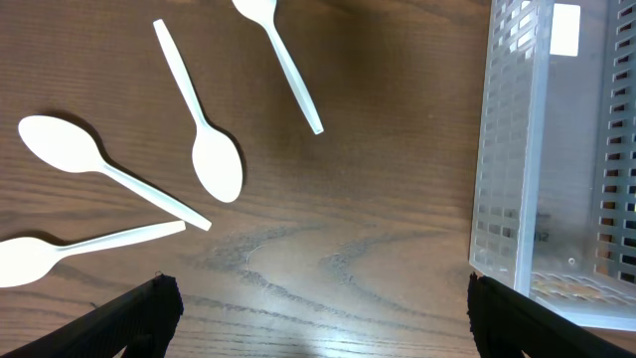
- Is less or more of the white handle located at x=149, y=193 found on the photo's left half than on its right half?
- more
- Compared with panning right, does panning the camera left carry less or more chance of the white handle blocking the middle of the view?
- more
